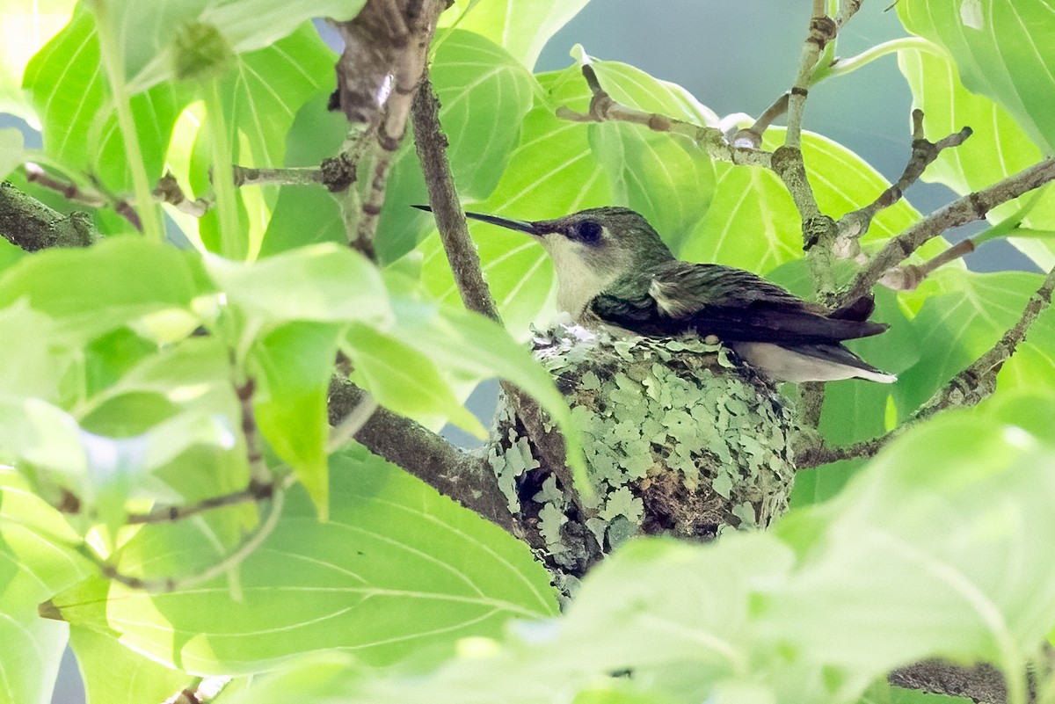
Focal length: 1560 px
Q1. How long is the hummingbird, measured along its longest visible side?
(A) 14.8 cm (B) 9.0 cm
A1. B

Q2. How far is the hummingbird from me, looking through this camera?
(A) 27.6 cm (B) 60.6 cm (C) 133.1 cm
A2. A

